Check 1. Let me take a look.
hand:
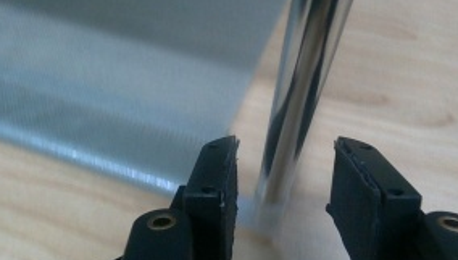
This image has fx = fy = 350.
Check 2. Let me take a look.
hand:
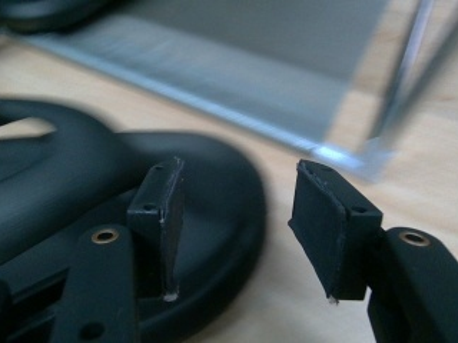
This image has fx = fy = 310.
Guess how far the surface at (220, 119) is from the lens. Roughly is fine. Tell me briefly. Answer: Estimated at 209 mm.
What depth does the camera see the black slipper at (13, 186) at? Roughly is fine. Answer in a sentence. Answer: I'd estimate 104 mm.
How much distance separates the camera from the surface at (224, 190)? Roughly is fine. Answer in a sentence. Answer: It's 150 mm away.
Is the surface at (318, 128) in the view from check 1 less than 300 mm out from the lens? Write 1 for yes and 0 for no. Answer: 1
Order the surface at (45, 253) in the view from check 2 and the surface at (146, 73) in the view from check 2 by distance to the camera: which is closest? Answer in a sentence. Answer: The surface at (45, 253) in the view from check 2 sits closer.
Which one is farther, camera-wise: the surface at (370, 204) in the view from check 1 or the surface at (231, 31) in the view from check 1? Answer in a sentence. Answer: The surface at (231, 31) in the view from check 1 lies farther out.
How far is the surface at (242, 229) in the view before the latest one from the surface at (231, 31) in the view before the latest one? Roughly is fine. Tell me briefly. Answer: 116 mm or so.
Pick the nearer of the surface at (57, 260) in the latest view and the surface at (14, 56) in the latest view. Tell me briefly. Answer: Looks like the surface at (57, 260) in the latest view.
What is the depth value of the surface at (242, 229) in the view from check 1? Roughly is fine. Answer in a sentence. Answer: That's 134 mm.
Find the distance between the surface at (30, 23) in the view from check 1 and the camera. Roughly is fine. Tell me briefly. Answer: 202 mm from the camera.
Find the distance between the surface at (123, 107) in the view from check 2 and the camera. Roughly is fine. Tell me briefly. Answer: Maybe 212 mm.
